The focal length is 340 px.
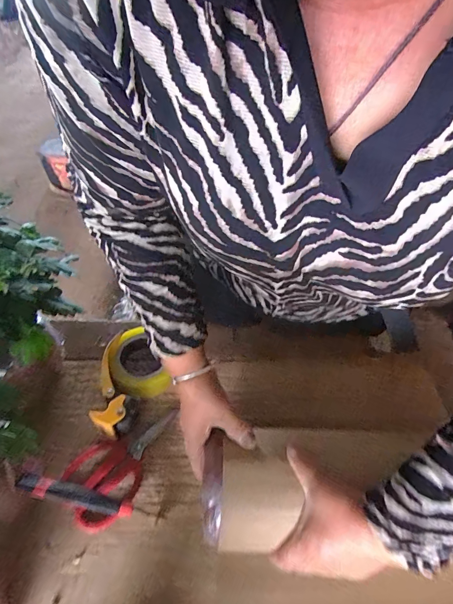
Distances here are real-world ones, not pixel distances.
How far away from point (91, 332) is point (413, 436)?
22.68 inches

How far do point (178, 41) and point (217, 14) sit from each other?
0.082 ft

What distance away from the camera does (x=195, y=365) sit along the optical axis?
0.40m

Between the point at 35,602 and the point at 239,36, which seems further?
the point at 35,602

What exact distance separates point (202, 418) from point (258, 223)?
25.3 cm

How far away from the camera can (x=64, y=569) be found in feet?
1.35

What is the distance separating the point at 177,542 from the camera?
438 millimetres

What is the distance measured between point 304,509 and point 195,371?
18.5cm

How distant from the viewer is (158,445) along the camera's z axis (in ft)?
1.66

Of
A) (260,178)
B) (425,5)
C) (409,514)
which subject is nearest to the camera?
(425,5)

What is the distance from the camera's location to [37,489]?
39.5cm

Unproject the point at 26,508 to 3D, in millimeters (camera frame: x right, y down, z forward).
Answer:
(-254, 262, 431)

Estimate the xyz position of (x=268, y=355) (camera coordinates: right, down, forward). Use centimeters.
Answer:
(8.1, 10.3, 64.9)

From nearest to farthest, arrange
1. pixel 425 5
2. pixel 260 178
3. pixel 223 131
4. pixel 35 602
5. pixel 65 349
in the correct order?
pixel 425 5
pixel 223 131
pixel 260 178
pixel 35 602
pixel 65 349

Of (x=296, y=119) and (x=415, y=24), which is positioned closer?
(x=415, y=24)

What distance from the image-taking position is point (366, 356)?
0.65 m

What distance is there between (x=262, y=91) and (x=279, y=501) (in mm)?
380

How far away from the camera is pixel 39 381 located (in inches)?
21.25

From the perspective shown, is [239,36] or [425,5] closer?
[425,5]

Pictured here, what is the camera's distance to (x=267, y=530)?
0.37 m

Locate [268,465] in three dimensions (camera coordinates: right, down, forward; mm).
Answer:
(47, 184, 383)

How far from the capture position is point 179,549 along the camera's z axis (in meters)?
0.43

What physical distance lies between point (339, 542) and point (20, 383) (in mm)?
469
